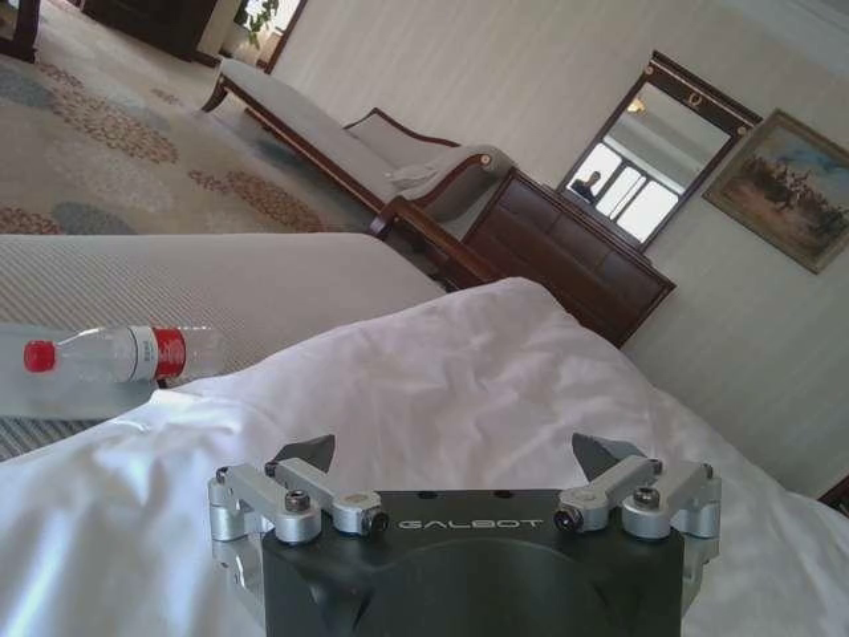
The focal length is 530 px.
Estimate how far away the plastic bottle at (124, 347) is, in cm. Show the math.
Real size ~ 6.0 cm
Opposite edges: (124, 327), (124, 381)
Size in pixels = 381 - 327 = 54 px
Distance = focal length * real size / size in pixels = 530 * 6.0 / 54 = 58.9 cm
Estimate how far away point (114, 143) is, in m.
2.189
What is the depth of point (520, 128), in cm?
343.6
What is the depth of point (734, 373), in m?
3.255
